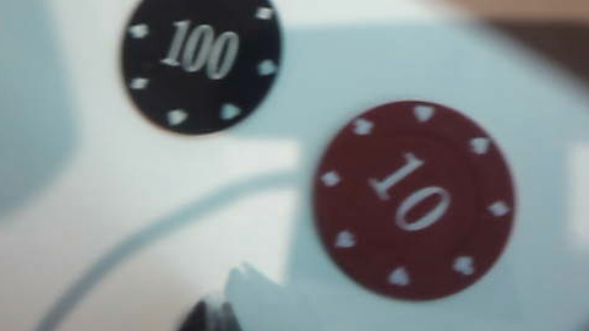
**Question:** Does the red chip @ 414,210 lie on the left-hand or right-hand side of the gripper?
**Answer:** Right.

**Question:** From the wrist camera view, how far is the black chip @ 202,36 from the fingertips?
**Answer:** 5.8 centimetres.

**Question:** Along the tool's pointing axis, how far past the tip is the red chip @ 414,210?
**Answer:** 2.0 centimetres.

